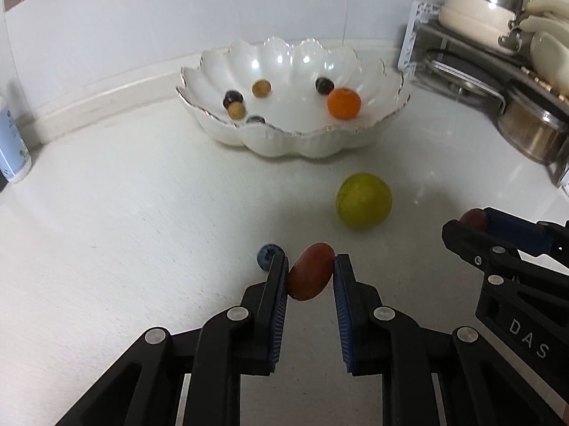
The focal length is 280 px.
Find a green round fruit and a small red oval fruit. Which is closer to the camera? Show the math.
Green round fruit: pixel (364, 200), depth ≈ 21.8 cm
Small red oval fruit: pixel (312, 270), depth ≈ 11.6 cm
Compare the depths: 11.6 < 21.8
Closer to the camera: small red oval fruit
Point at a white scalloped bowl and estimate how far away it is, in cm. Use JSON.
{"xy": [254, 63], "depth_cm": 39.7}
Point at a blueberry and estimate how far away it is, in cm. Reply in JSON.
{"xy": [232, 97], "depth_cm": 33.7}
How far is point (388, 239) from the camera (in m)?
0.239
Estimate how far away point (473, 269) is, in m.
0.219
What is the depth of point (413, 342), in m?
0.065
